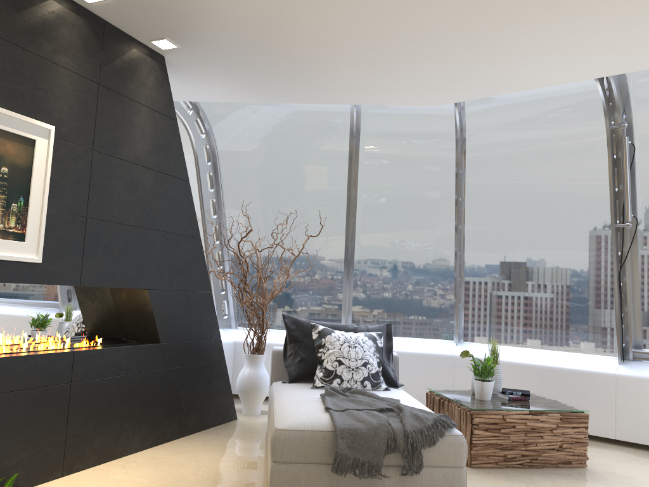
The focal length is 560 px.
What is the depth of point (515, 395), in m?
4.613
